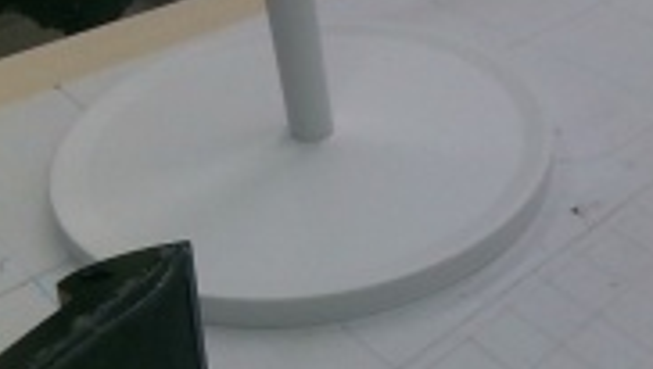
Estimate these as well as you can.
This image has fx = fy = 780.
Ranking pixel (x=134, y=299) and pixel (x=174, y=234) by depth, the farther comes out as pixel (x=174, y=234).
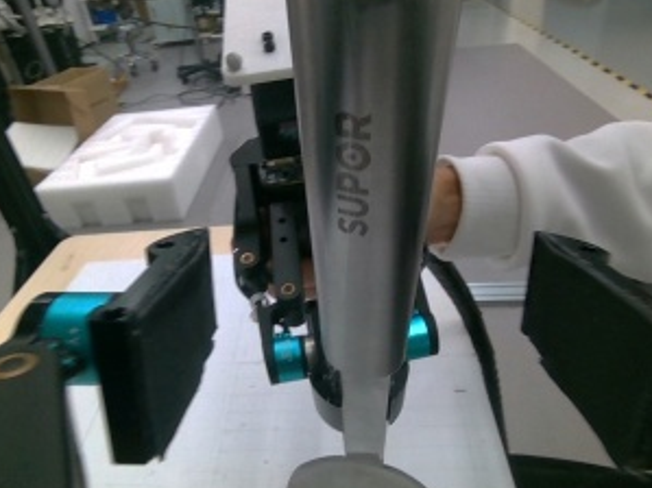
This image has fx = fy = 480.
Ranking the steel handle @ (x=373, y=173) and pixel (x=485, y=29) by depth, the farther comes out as pixel (x=485, y=29).
